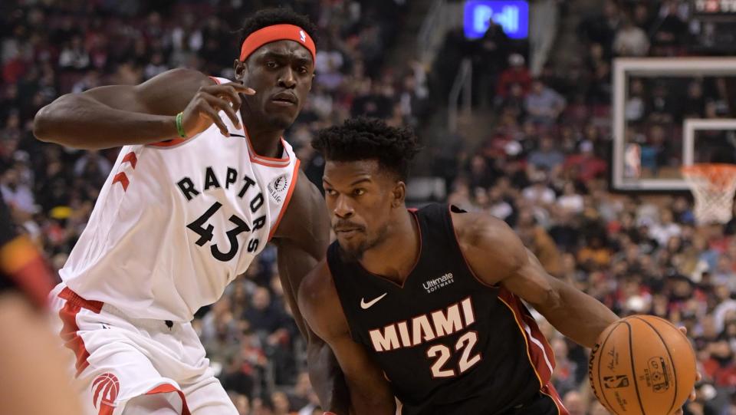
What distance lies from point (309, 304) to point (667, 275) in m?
8.39

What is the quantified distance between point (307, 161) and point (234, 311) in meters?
2.78

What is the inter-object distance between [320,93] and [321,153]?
1204cm

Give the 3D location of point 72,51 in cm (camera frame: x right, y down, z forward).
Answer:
(-470, -248, 1605)

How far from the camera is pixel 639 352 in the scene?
368cm

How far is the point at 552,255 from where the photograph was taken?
11961 millimetres

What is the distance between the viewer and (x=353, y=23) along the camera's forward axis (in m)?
17.5

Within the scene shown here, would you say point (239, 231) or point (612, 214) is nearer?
point (239, 231)

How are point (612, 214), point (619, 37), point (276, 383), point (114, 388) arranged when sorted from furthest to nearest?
point (619, 37) → point (612, 214) → point (276, 383) → point (114, 388)

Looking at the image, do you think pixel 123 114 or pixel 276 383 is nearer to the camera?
pixel 123 114

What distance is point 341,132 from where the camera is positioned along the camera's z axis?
3.83 metres

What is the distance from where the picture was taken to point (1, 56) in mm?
16281

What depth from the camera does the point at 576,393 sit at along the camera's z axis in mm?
9547

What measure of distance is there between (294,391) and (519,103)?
705 centimetres

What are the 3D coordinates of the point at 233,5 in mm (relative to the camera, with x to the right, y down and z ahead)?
(-2327, -3487, 17469)

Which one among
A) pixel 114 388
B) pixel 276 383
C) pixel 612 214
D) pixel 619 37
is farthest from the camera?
pixel 619 37

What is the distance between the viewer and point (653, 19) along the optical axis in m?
15.6

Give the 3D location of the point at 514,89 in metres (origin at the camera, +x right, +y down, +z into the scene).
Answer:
(2.31, -1.86, 15.90)

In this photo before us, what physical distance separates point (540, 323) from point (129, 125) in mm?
7082

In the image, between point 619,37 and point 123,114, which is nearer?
point 123,114

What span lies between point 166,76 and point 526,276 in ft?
5.23

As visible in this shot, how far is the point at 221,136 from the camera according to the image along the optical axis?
402cm

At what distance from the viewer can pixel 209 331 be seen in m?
11.1
